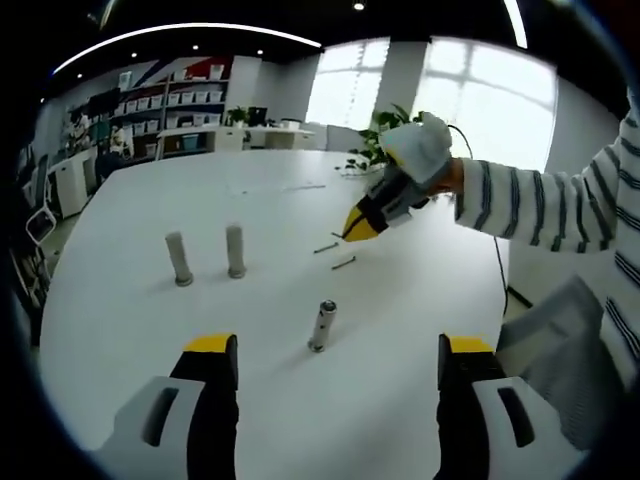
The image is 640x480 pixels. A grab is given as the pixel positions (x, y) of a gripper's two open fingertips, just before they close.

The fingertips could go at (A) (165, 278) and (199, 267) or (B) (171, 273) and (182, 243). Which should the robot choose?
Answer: B

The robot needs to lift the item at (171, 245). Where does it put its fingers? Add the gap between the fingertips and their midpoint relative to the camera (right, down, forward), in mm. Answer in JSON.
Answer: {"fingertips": [[162, 262], [194, 253]], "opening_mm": 43, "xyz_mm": [-182, 15, 200]}

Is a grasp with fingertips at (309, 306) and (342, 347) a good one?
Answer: Yes

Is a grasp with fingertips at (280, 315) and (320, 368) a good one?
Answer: No

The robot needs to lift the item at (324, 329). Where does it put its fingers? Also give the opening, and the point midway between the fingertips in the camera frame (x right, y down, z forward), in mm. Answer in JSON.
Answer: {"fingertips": [[297, 317], [348, 336]], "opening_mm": 49, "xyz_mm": [-10, 72, 179]}

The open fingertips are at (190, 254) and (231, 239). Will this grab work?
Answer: No

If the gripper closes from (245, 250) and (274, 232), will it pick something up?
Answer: No

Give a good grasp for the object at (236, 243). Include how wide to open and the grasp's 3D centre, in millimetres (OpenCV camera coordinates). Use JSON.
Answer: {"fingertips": [[218, 251], [251, 249]], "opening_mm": 42, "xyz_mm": [-118, 6, 235]}

